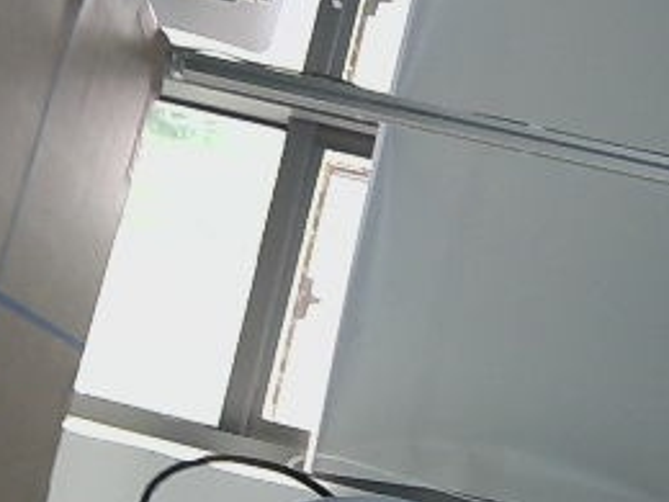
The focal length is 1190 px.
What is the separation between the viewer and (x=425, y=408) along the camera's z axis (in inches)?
105.36

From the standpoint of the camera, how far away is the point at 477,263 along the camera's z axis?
2731mm

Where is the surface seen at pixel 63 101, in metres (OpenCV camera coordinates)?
(-0.263, -0.145, 1.149)

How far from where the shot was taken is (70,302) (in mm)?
1335

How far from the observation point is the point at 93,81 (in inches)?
48.29

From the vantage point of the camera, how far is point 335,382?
2.691m

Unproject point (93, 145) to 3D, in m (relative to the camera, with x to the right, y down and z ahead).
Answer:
(-0.260, -0.114, 1.282)

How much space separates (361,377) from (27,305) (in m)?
1.567

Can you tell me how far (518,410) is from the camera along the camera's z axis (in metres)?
2.671

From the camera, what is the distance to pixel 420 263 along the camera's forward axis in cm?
273.3

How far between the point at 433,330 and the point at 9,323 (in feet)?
5.425

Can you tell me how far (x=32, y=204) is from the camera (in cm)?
112.9

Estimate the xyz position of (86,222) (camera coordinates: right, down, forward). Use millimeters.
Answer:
(-275, -31, 1317)

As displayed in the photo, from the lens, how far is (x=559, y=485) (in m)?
2.641
